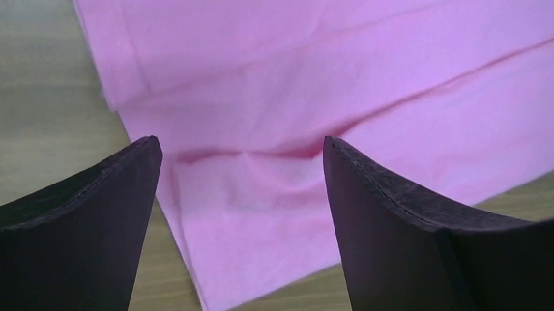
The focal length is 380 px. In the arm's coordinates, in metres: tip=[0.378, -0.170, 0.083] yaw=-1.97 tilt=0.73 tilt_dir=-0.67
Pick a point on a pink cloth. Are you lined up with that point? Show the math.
Pink cloth: pixel (269, 10)
Where the gripper would land, going straight down: (217, 109)
Error right in the image ≈ 0.030 m
Error up in the image ≈ 0.055 m
Image right, in the arm's axes = (cos(yaw), sin(yaw)) = (cos(-1.97), sin(-1.97)) = (-0.389, -0.921)
Image up, in the arm's axes = (-sin(yaw), cos(yaw)) = (0.921, -0.389)
Move = error right * image right + error up * image up = 0.030 * (-0.389, -0.921) + 0.055 * (0.921, -0.389) = (0.039, -0.049) m
Target = tip + move = (0.378, -0.170) + (0.039, -0.049) = (0.417, -0.219) m
Length of the move = sqrt(0.039^2 + (-0.049)^2) = 0.063 m
Lined up (within 0.02 m)? 0.063 >= 0.02, so no
